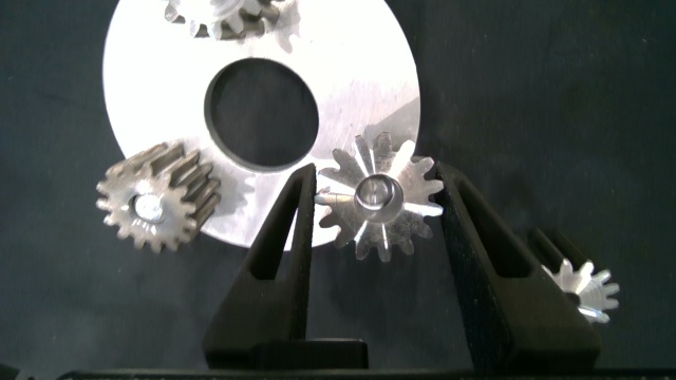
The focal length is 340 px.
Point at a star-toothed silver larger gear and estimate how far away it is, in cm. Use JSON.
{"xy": [376, 196], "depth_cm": 10.7}
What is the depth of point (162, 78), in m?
0.144
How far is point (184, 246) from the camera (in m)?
0.186
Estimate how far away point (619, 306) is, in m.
0.188
